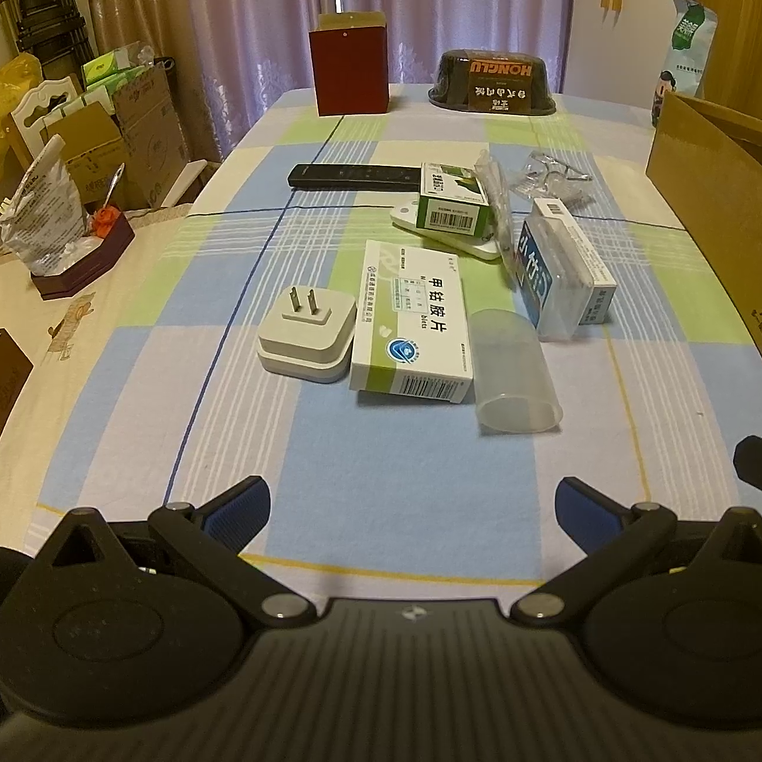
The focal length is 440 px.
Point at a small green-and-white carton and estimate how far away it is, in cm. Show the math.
Pixel: (412, 334)
Endpoints: (358, 314), (467, 327)
Size in pixels = √((467 - 358)² + (327 - 314)²) = 110 px
Physical size ≈ 6.9 cm
Distance from the camera = focal length · physical size / size in pixels = 440 · 6.9 / 110 = 27.6 cm
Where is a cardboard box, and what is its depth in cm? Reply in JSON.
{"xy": [731, 204], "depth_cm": 30.9}
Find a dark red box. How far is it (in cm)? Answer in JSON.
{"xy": [350, 43], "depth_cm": 48.4}
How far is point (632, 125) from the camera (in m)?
0.600
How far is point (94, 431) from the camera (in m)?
0.256
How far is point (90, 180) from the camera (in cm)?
85.6
